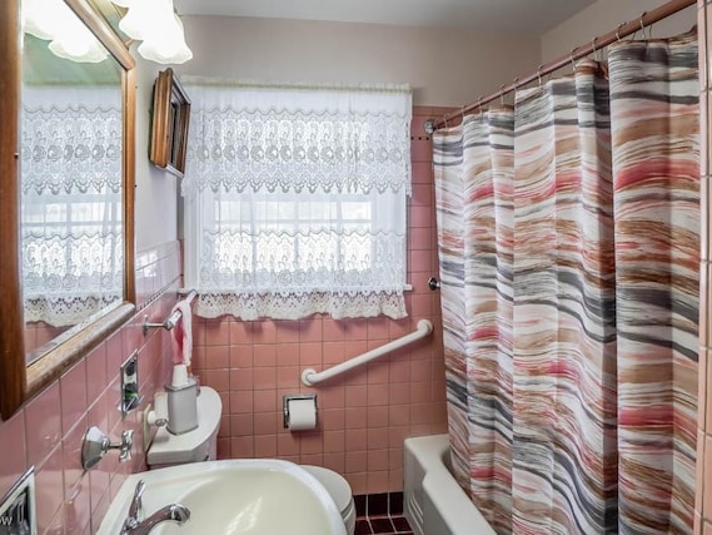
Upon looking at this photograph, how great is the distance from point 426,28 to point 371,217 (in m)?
0.95

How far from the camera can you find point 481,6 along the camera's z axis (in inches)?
79.3

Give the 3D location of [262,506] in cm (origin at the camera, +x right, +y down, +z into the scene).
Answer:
(-24, 62, 117)

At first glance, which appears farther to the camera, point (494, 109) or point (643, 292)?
point (494, 109)

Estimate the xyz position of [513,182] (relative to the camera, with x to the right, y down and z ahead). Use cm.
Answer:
(54, -29, 158)

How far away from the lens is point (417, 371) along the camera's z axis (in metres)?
2.26

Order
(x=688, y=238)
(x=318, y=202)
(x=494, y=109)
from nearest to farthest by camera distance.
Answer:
(x=688, y=238)
(x=494, y=109)
(x=318, y=202)

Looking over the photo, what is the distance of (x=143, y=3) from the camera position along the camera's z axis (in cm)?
105

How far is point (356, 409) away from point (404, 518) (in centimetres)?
59

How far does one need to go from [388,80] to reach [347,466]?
186 centimetres

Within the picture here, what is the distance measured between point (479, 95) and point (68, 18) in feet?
6.28

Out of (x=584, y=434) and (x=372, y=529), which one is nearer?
(x=584, y=434)

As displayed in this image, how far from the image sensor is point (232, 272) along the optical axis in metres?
2.03

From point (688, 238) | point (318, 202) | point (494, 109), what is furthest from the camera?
point (318, 202)

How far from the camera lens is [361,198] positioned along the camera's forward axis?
6.89 ft

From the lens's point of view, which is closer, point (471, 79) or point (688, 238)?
point (688, 238)

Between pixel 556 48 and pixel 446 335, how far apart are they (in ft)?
4.86

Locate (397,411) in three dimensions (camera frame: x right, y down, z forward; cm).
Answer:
(20, 71, 225)

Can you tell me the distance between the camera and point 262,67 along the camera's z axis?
2062 mm

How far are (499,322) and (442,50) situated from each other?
4.49ft

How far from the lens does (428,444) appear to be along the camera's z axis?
219 cm

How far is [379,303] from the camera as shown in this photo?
2168 mm

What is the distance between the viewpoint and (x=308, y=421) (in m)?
2.09
